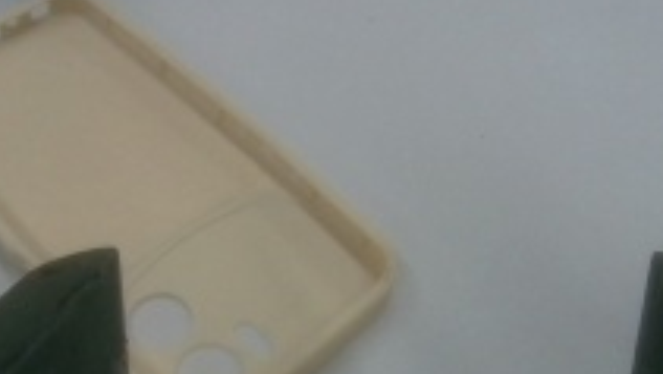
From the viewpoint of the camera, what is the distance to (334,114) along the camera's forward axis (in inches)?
9.35

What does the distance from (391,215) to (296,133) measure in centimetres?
4.4

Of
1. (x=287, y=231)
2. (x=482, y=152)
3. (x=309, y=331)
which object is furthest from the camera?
(x=482, y=152)

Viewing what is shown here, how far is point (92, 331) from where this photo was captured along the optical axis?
0.272 ft

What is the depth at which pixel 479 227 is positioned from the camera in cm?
21.4

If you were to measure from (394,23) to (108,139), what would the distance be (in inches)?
4.62

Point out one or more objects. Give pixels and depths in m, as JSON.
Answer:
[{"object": "beige phone case", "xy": [130, 196], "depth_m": 0.209}]

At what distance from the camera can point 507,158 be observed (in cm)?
23.2

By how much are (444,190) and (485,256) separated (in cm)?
2.7

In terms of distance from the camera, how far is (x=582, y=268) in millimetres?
207

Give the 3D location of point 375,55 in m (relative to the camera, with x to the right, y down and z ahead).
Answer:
(0.016, -0.048, 0.258)

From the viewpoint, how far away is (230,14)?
0.26 meters

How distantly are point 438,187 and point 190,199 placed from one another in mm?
79

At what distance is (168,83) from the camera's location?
0.784 ft

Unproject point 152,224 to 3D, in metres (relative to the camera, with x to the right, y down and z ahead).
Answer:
(-0.054, 0.011, 0.204)

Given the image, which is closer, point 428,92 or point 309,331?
point 309,331

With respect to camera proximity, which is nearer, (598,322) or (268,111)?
(598,322)

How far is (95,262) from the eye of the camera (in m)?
0.09
